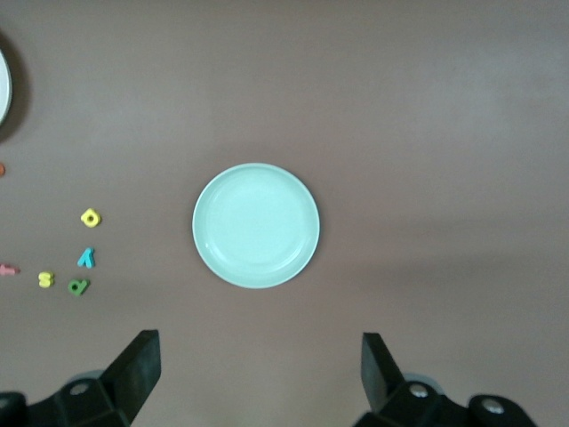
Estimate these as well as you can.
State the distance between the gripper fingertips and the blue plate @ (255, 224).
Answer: 40.0 cm.
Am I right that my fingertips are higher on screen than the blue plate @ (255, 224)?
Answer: No.
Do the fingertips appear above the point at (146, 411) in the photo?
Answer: Yes.
